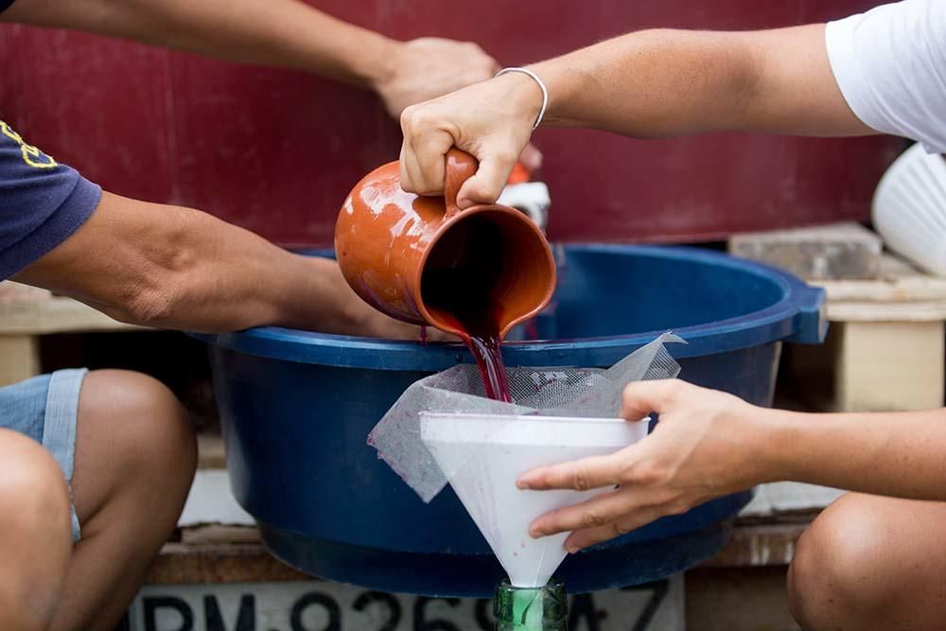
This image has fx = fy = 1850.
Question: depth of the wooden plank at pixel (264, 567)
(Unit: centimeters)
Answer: 177.9 centimeters

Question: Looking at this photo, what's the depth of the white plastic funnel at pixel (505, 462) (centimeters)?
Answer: 132.3 centimeters

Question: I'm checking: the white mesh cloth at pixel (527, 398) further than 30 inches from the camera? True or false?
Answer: true

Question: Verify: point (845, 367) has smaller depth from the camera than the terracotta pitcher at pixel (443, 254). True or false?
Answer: false

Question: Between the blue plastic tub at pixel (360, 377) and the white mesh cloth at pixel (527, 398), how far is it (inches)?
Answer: 5.9 inches

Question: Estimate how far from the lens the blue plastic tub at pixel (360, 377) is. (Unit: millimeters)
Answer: 1521 millimeters

